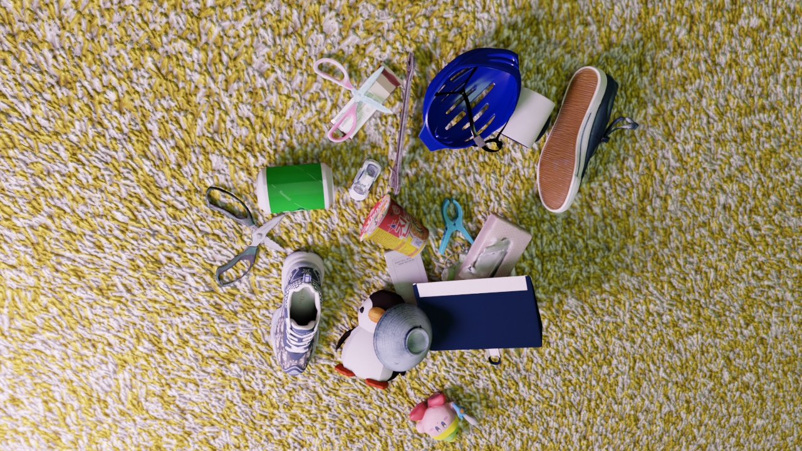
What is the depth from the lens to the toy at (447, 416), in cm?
132.1
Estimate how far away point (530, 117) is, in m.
1.102
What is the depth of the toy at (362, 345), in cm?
120.7
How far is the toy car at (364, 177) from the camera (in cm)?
113.9
